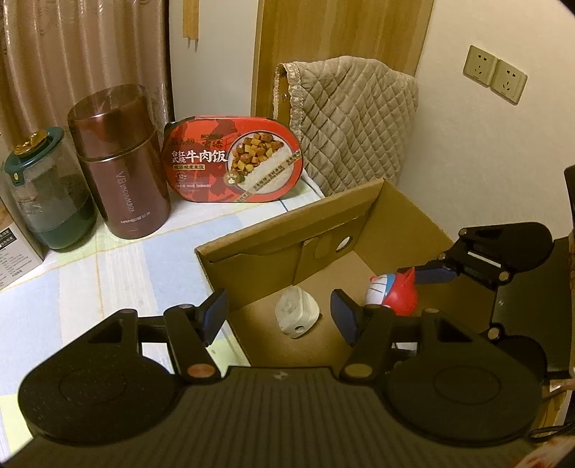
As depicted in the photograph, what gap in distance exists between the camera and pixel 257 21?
342 millimetres

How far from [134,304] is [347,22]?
0.596 m

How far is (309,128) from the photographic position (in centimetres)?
47.4

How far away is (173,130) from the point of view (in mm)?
341

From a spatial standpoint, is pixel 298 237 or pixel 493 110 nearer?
pixel 298 237

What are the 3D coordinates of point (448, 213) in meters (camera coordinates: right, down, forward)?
(0.510, -0.047, 0.698)

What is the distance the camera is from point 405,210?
0.264m

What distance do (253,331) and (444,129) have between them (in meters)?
0.708

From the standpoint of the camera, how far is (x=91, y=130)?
0.747ft

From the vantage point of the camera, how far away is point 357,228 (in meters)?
0.321

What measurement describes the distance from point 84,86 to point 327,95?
1028 mm

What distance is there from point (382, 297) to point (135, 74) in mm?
1262

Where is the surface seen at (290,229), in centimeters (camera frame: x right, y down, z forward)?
(0.9, 0.0, 23.4)

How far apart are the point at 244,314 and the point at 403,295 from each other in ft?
0.584

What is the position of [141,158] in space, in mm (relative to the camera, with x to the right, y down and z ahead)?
(-168, -85, 287)

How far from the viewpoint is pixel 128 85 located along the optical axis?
26.7 centimetres

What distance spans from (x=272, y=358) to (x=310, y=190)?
279mm

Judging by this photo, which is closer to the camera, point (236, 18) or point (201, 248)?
point (201, 248)

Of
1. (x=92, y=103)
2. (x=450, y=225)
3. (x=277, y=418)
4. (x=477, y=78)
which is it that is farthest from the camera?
(x=450, y=225)

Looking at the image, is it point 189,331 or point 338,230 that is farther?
point 338,230

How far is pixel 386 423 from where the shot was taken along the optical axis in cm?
4.1

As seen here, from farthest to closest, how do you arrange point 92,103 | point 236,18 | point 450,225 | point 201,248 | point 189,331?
point 450,225, point 236,18, point 92,103, point 201,248, point 189,331

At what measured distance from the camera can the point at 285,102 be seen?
44.2 cm
